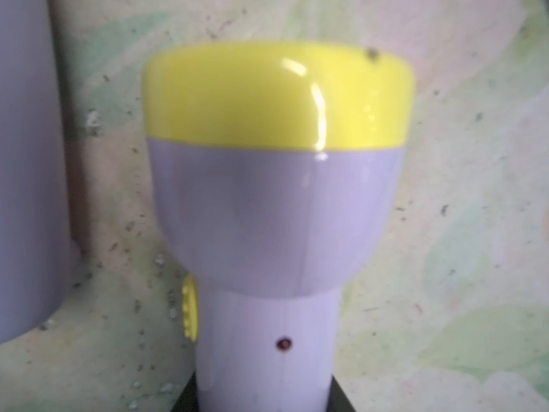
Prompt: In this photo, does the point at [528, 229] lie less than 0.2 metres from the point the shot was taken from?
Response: yes

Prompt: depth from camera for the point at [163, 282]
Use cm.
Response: 8.5

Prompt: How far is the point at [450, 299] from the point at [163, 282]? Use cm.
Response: 10.2

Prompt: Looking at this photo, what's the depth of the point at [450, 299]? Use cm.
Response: 9.6

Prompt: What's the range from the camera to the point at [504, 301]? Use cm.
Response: 9.8

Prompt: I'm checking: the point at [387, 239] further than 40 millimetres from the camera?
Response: yes

